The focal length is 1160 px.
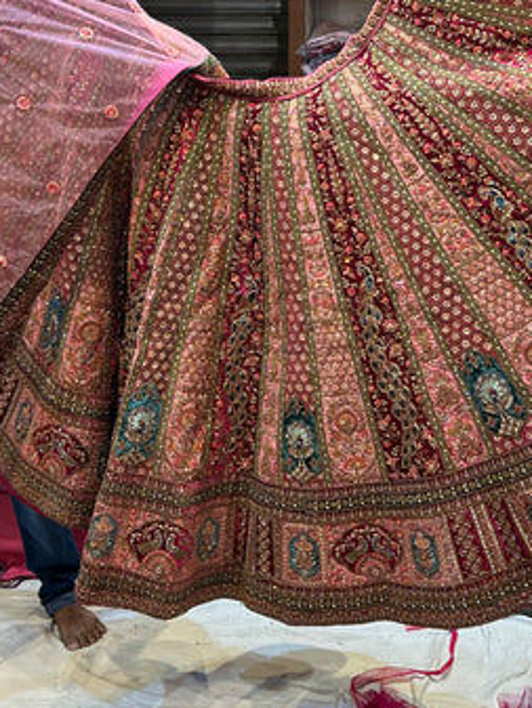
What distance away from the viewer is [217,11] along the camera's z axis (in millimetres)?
4027

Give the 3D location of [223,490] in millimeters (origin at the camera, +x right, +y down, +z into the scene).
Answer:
(-71, 230, 1977)

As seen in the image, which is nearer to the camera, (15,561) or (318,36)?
(15,561)

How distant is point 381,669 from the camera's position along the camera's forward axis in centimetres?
238

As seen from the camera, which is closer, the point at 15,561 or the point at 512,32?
the point at 512,32

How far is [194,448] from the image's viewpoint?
1922 mm

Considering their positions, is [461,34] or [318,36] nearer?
[461,34]

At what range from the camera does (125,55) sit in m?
1.93

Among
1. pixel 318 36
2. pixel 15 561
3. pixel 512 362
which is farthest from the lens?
pixel 318 36

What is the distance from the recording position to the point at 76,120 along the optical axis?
1.93 metres

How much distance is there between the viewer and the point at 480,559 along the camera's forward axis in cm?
183

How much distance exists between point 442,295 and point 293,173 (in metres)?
0.32

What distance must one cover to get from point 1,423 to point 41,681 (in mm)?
582

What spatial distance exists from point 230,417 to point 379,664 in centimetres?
75

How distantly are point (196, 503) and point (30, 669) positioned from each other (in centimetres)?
67

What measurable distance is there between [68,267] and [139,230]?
0.14 metres

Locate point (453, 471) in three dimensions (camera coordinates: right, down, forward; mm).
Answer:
(294, 184, 1828)

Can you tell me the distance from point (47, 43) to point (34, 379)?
573 millimetres

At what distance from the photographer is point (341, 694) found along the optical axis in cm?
229

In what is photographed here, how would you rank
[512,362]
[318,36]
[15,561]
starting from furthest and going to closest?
[318,36] → [15,561] → [512,362]

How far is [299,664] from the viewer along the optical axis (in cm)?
240

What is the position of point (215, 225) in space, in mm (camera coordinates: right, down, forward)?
(-84, -215, 1932)

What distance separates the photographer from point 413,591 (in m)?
1.88
